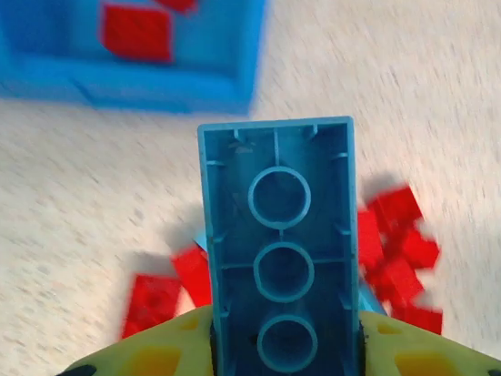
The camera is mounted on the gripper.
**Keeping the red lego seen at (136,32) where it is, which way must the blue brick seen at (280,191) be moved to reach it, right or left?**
Left

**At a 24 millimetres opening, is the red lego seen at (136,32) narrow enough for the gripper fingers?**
No

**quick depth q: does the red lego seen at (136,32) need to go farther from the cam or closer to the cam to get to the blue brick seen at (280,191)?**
Closer

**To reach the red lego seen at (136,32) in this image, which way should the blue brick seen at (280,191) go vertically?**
Up

